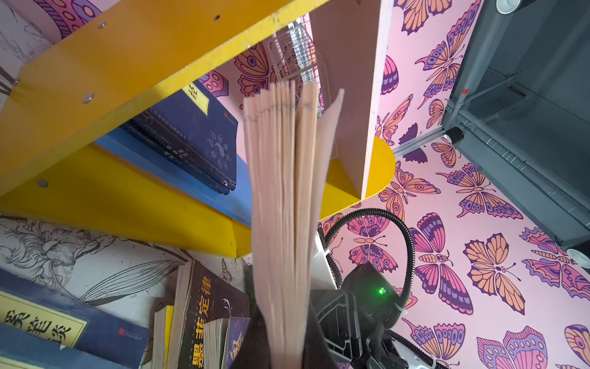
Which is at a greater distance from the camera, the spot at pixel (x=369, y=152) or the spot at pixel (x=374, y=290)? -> the spot at pixel (x=369, y=152)
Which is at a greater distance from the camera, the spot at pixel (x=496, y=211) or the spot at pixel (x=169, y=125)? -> the spot at pixel (x=496, y=211)
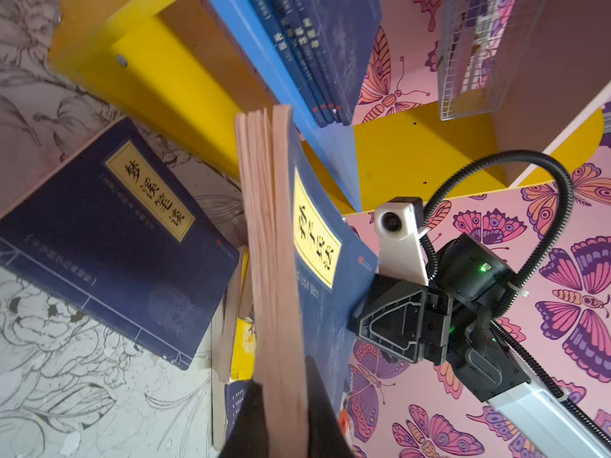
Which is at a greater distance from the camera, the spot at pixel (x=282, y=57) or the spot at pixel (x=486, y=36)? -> the spot at pixel (x=486, y=36)
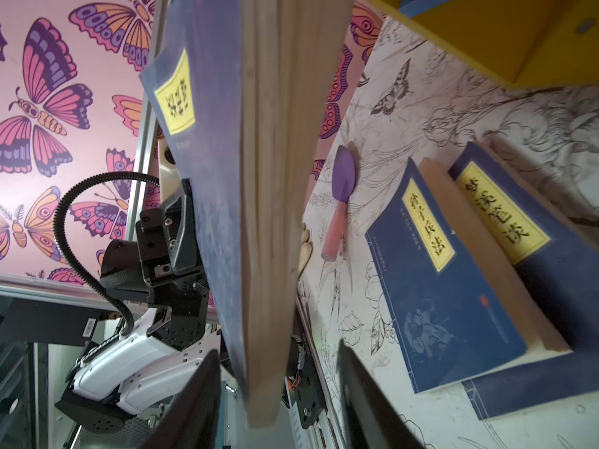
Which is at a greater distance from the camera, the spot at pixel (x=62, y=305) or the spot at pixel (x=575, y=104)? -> the spot at pixel (x=62, y=305)
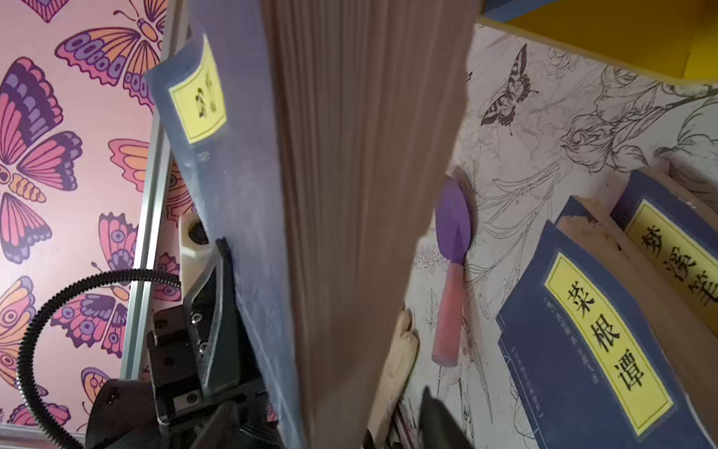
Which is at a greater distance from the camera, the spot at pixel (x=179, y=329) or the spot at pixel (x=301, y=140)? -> the spot at pixel (x=179, y=329)
